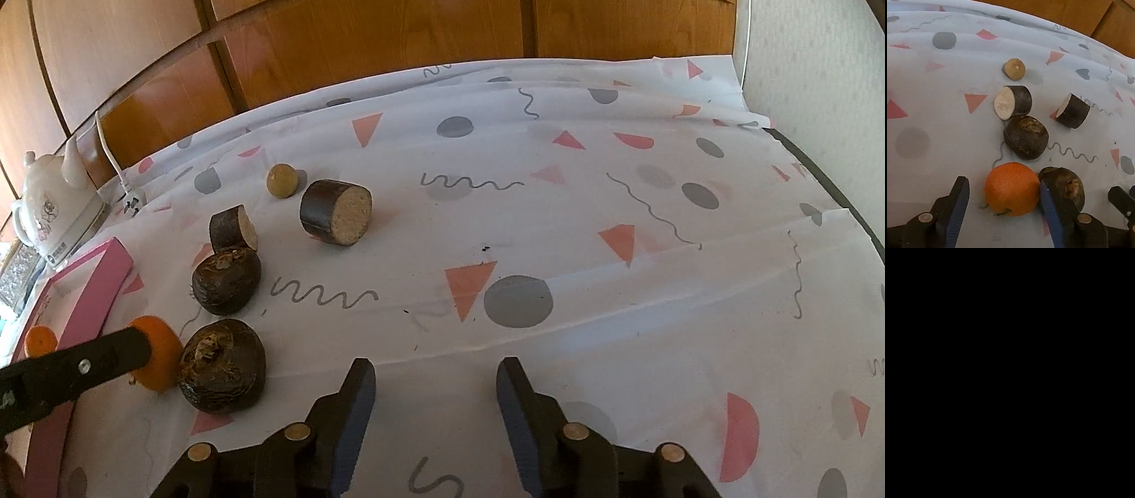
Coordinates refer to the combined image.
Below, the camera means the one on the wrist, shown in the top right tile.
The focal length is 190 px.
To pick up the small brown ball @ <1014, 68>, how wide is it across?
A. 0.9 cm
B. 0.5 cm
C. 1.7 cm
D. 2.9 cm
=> D
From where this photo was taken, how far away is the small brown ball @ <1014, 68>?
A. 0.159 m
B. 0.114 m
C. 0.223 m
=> C
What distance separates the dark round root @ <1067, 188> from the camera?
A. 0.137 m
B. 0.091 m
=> A
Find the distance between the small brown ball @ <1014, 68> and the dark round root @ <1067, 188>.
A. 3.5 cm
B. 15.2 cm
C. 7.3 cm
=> B
